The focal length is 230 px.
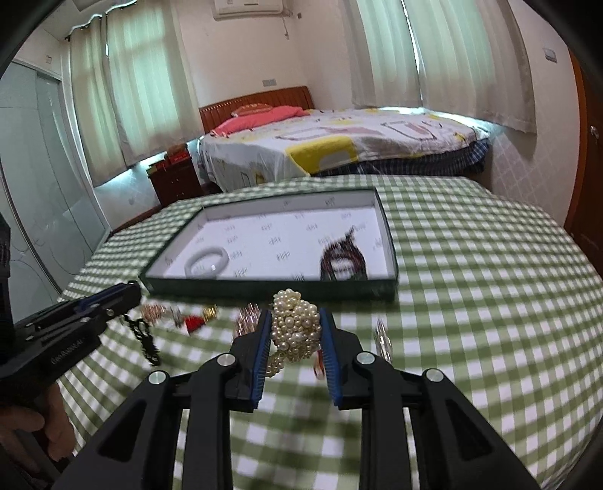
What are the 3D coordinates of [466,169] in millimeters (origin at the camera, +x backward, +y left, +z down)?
(-990, -1003, -520)

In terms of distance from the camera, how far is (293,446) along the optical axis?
125 millimetres

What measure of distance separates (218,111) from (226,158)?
1.468 meters

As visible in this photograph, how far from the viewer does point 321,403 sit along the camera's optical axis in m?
0.150

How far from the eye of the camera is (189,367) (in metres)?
0.192

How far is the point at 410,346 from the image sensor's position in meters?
0.170

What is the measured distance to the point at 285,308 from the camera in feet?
0.403

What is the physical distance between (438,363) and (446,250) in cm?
16.1

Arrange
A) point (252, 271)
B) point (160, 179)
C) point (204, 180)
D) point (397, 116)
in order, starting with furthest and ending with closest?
point (204, 180)
point (160, 179)
point (397, 116)
point (252, 271)

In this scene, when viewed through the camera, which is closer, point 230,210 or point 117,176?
point 230,210

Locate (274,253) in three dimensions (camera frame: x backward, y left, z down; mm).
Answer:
(-312, 27, -8)

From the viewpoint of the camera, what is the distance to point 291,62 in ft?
6.908

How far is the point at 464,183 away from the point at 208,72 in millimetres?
2684

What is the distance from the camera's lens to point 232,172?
3.618ft

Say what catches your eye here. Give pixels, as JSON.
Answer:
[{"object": "bunched pearl bracelet", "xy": [296, 328]}]

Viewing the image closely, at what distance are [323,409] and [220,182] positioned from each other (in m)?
1.694

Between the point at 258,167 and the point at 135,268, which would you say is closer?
the point at 135,268

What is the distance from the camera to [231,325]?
0.228 metres
